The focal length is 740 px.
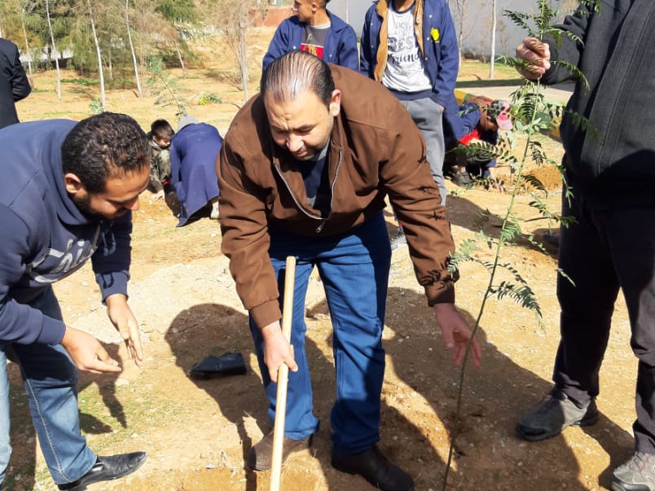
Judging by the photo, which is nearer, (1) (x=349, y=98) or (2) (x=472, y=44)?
(1) (x=349, y=98)

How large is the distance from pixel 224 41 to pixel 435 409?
14.3 meters

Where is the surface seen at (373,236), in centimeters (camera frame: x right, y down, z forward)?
(18, -3, 288)

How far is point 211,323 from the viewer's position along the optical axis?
4.66m

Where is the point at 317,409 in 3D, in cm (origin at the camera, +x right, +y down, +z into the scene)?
(-5, 81, 366)

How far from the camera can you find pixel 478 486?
310cm

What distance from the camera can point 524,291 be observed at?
2495mm

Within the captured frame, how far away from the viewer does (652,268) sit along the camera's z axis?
8.84 ft

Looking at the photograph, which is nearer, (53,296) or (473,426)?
(53,296)

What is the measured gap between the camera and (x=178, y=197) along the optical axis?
21.7 ft

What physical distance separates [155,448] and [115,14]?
577 inches

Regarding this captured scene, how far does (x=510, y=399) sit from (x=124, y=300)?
1975mm

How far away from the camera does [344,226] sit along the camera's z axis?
8.99ft

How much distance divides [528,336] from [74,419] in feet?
8.58

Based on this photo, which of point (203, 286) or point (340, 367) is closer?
point (340, 367)

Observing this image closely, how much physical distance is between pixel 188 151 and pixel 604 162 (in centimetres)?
440

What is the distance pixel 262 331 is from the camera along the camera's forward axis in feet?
8.86

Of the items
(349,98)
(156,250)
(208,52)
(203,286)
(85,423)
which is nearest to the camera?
(349,98)

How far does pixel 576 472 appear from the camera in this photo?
10.3ft

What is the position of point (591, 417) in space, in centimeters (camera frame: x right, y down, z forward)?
(120, 78, 342)

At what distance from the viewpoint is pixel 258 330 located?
286 centimetres

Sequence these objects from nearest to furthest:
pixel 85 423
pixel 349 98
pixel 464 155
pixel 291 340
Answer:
pixel 349 98, pixel 291 340, pixel 85 423, pixel 464 155

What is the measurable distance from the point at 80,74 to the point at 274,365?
773 inches
